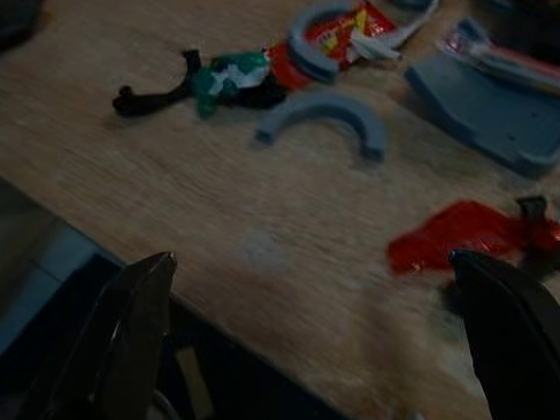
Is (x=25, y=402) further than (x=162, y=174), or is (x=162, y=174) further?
(x=162, y=174)

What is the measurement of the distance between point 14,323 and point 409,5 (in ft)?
3.017

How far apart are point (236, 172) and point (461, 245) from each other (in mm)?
110

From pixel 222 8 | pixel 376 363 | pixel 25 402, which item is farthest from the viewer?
pixel 222 8

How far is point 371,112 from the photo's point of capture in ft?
0.751

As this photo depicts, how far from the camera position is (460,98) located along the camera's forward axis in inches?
8.48

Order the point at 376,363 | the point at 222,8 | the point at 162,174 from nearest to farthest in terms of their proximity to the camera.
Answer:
1. the point at 376,363
2. the point at 162,174
3. the point at 222,8

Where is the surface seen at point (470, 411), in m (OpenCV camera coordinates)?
(0.063, 0.067, 0.157)

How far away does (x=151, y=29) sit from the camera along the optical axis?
0.316m

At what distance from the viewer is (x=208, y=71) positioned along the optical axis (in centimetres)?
25.6

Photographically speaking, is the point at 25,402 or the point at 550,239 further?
the point at 550,239

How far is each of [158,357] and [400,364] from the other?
104mm

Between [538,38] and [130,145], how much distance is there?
21.7 cm

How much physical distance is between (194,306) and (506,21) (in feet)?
0.734

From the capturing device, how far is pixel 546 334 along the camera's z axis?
0.074 meters

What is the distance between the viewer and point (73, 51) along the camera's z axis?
1.040 ft

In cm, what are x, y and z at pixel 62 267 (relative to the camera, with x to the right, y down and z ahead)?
(-43.9, 11.5, 94.7)

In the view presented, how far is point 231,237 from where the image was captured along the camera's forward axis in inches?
8.32

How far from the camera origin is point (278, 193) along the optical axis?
220mm

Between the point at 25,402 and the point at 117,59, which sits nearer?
the point at 25,402

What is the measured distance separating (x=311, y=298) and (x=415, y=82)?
4.41 inches

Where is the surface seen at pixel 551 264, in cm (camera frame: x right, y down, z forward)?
(9.9, 2.0, 17.1)

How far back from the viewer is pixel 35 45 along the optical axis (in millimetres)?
328
